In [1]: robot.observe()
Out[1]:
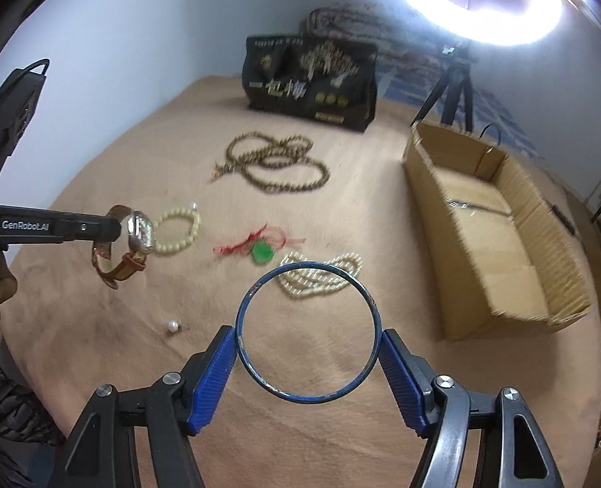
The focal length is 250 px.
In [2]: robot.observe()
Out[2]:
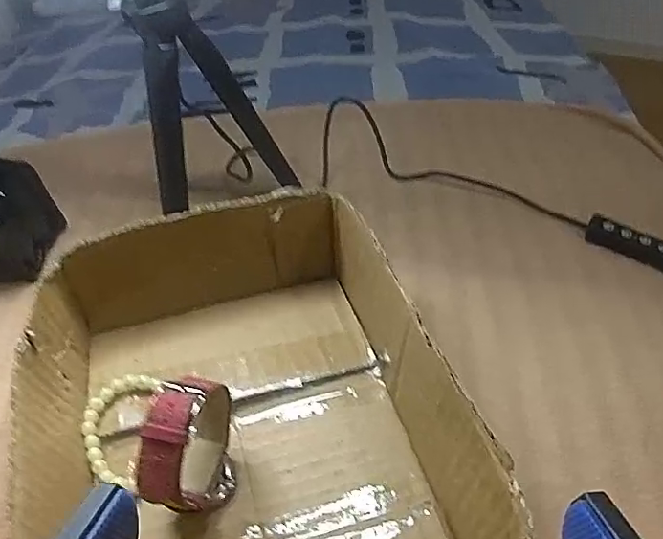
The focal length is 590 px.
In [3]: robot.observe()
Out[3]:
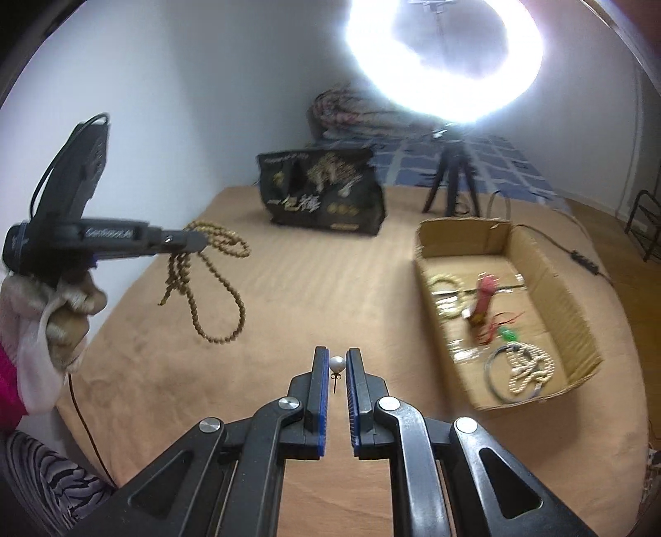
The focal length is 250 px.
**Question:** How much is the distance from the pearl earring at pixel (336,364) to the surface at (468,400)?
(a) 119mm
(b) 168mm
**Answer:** a

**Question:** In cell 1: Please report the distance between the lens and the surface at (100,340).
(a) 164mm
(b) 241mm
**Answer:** a

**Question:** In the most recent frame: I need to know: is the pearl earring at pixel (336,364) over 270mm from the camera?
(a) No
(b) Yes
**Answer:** a

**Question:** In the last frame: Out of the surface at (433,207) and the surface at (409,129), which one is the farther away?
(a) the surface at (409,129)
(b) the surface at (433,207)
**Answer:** a

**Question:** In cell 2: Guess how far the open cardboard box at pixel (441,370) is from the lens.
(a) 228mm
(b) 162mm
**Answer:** a

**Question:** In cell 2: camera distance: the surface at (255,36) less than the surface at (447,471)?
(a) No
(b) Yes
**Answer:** a

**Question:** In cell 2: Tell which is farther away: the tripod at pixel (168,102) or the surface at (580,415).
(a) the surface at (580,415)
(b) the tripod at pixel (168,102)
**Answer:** b

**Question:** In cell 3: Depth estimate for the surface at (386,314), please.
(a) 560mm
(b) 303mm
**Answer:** b

